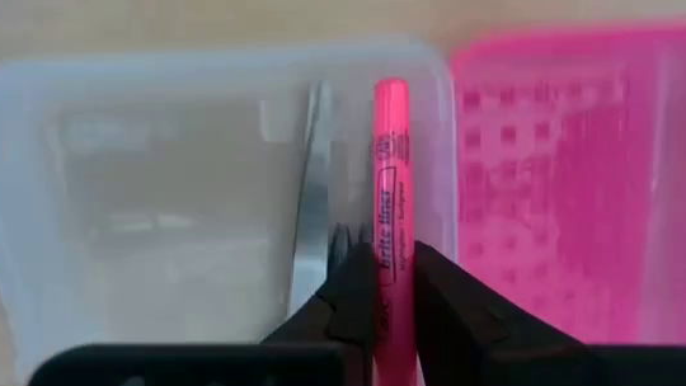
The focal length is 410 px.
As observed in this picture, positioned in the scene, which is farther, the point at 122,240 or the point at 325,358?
the point at 122,240

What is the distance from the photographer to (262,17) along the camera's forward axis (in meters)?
0.135

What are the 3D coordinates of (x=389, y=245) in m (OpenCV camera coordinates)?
(0.010, 0.011, 0.088)

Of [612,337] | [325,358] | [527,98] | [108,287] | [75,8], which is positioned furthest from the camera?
[612,337]

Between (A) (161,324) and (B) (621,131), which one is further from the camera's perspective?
(B) (621,131)

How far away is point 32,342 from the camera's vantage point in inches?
5.49

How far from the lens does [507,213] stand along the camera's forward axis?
0.179m

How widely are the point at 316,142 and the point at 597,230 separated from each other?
144 mm

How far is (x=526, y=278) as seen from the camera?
189mm

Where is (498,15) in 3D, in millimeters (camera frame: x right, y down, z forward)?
(61, -69, 158)

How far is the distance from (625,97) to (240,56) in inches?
6.64

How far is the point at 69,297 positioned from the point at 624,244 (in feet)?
0.787

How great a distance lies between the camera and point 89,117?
0.128 meters

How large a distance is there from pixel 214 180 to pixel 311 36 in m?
0.060

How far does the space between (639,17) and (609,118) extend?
0.046 m

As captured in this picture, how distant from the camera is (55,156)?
0.418 feet

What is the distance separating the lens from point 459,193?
0.548 feet

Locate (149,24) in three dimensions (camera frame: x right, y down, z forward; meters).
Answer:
(-0.060, -0.052, 0.127)

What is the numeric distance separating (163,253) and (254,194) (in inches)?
1.47

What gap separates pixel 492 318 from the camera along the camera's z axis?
65 millimetres

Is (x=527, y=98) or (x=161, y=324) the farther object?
(x=527, y=98)

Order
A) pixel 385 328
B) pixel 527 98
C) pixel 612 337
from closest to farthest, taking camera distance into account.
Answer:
pixel 385 328 → pixel 527 98 → pixel 612 337

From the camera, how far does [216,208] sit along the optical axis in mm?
146
